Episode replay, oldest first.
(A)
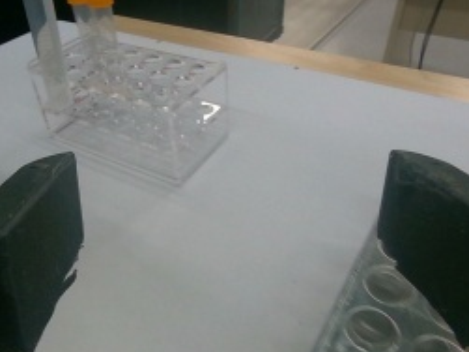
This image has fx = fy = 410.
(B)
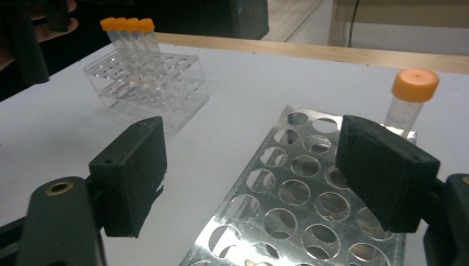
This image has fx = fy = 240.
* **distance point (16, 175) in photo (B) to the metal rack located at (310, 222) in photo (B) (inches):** 14.3
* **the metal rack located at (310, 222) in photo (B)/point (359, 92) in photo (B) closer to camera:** metal rack located at (310, 222) in photo (B)
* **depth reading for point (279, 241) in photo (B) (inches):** 5.2
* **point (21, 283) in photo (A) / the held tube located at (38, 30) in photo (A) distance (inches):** 8.7
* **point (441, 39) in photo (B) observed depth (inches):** 70.1
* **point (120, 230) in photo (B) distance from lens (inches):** 2.9
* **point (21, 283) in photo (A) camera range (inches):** 2.7
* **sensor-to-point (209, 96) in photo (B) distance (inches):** 15.0
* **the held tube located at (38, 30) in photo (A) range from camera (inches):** 9.5
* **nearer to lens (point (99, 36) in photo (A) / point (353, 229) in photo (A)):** point (353, 229) in photo (A)
